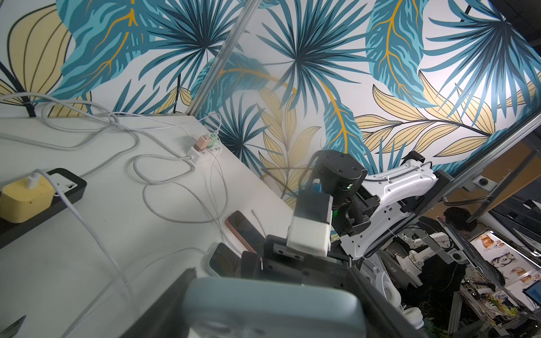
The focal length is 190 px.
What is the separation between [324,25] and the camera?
2.325 feet

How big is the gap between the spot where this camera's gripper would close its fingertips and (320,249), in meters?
0.07

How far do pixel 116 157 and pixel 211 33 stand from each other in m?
0.52

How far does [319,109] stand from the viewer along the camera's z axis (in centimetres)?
79.1

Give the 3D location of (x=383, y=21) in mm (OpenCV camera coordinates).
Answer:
(400, -484, 666)

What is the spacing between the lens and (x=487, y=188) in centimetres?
69.1

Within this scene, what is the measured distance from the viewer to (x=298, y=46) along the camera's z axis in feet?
2.45

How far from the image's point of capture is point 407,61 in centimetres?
68.1

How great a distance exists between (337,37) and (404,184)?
0.59m

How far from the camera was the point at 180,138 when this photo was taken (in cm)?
67.0

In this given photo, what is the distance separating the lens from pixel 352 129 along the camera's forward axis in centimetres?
78.5

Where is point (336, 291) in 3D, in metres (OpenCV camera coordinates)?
(0.023, 0.041, 0.067)

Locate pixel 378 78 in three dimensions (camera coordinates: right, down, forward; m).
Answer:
(0.410, -0.318, 0.716)

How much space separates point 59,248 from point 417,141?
1.02m

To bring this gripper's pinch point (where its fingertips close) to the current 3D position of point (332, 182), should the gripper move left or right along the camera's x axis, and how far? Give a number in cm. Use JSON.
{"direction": "right", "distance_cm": 7.8}

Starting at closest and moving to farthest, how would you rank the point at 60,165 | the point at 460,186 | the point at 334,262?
the point at 334,262 < the point at 60,165 < the point at 460,186

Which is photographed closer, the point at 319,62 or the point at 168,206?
the point at 168,206

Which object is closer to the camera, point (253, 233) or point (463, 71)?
point (253, 233)

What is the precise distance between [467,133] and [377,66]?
0.41 meters

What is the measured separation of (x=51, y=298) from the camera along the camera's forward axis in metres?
0.23

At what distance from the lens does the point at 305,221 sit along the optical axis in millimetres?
159

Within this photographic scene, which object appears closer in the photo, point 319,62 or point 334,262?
point 334,262

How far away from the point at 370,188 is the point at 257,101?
2.059ft

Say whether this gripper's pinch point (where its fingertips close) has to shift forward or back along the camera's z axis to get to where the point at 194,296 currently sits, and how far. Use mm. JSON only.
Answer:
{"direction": "back", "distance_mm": 28}

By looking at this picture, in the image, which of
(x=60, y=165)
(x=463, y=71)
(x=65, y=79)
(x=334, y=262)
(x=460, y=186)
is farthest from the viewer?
(x=460, y=186)

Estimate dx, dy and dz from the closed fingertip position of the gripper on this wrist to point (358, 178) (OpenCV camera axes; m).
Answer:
(0.112, -0.037, 0.145)

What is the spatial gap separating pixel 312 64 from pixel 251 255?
0.74 meters
